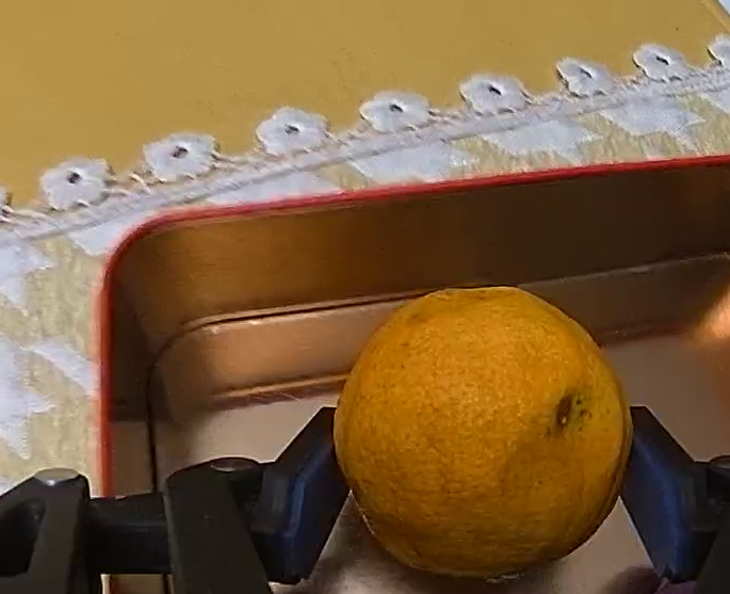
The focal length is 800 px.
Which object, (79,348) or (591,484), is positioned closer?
(591,484)

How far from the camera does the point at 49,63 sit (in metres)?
0.268

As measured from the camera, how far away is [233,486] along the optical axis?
0.107 m

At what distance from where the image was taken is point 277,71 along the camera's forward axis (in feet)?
0.879

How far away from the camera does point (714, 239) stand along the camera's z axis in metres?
0.212

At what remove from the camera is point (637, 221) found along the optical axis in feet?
0.645

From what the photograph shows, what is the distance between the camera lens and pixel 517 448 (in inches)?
4.50

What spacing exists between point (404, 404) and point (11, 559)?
62mm

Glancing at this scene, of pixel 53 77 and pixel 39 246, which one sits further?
pixel 53 77

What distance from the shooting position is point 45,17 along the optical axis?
280 millimetres

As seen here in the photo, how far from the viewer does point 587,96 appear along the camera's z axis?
26.7 cm

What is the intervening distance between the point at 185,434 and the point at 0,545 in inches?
4.32

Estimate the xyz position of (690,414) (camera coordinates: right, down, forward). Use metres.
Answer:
(0.091, 0.034, 0.211)

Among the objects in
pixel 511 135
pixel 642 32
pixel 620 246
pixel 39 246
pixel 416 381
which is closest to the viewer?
pixel 416 381

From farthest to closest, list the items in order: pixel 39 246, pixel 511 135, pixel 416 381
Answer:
pixel 511 135, pixel 39 246, pixel 416 381

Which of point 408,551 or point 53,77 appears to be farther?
point 53,77

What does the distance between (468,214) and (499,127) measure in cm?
8.7

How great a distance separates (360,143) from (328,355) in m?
0.077

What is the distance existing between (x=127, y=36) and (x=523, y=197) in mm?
174

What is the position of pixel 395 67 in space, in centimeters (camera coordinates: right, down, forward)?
(1.0, -8.0, 27.1)

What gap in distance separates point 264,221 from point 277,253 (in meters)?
0.014

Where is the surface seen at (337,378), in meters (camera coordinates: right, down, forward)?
(-0.008, 0.021, 0.211)

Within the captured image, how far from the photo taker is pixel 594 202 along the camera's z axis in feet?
0.610
